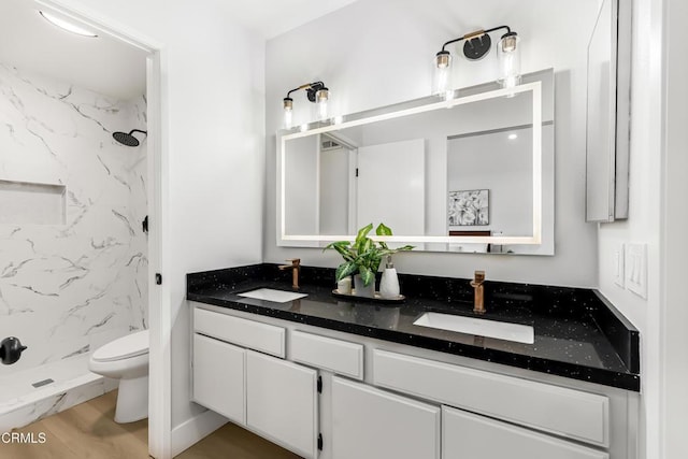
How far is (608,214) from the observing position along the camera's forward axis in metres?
0.97

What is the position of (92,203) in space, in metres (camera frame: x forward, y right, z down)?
(2.83, -2.20, -0.23)

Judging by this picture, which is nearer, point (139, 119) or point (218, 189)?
point (218, 189)

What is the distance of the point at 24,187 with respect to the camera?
2.50 m

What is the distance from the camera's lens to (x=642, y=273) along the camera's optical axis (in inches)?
29.4

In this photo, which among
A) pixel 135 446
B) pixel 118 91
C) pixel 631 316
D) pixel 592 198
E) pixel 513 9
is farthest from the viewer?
pixel 118 91

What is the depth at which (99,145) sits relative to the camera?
2881 millimetres

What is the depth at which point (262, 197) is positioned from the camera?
229cm

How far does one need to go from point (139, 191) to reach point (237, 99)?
5.28ft

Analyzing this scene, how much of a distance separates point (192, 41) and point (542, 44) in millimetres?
1763

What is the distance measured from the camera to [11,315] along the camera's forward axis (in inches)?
95.7

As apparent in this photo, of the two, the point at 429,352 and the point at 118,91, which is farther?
the point at 118,91

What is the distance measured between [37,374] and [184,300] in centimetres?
172

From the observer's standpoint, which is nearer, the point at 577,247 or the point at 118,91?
the point at 577,247

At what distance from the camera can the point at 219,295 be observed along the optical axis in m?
1.74

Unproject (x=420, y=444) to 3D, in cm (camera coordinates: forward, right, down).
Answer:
(107, 26, 71)

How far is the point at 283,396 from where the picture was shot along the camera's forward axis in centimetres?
142

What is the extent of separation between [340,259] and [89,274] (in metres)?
2.38

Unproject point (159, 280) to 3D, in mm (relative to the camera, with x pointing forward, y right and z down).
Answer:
(1677, -957, 262)

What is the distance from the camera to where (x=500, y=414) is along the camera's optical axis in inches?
37.1

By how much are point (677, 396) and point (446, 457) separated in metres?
0.65

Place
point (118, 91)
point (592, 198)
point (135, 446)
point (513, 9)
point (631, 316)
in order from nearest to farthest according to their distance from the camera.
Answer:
point (631, 316) < point (592, 198) < point (513, 9) < point (135, 446) < point (118, 91)

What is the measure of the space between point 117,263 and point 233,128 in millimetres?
1955
